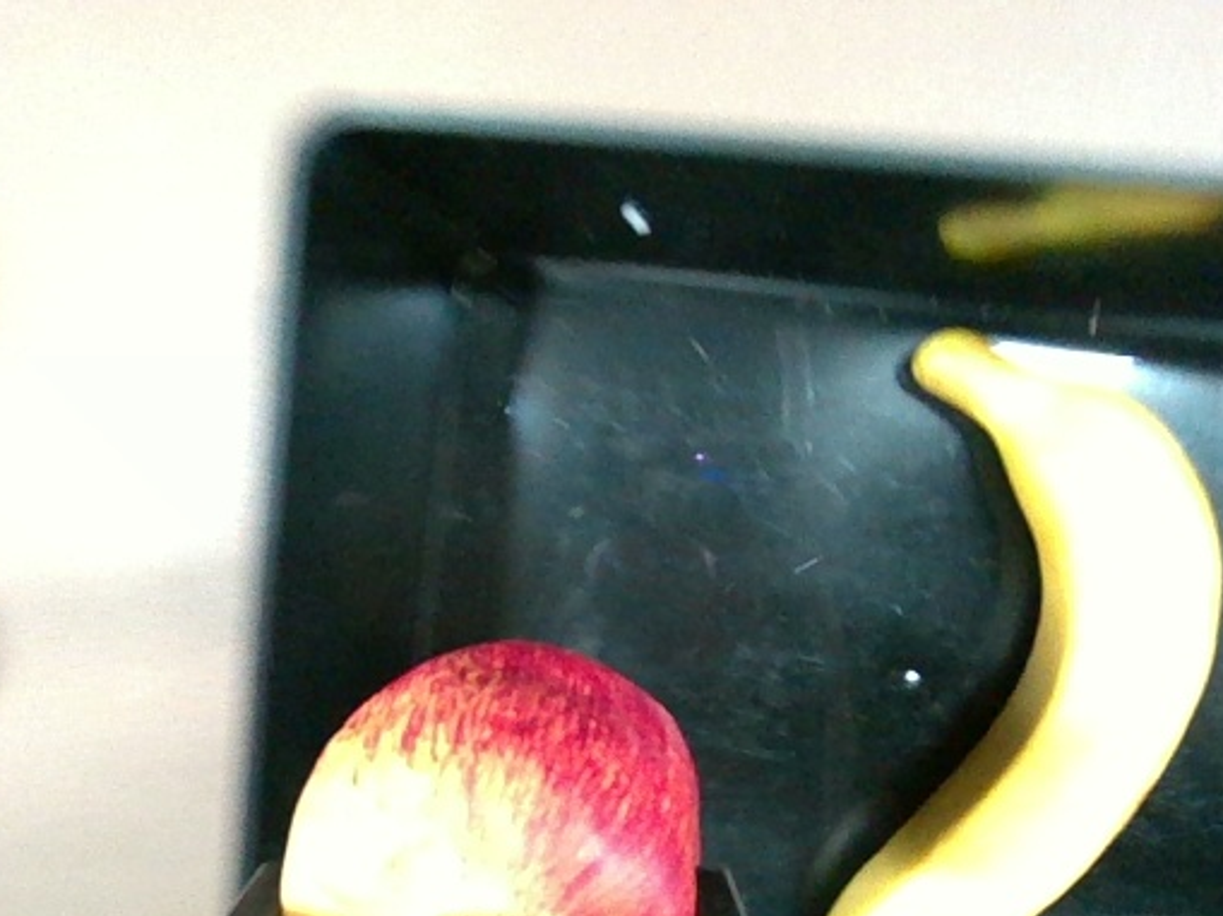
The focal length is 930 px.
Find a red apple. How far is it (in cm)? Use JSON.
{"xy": [493, 852], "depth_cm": 13.1}
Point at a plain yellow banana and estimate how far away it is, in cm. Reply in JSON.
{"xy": [1087, 732], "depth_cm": 23.3}
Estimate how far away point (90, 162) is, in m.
0.305
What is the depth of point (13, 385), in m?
0.323
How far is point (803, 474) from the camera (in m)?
0.275
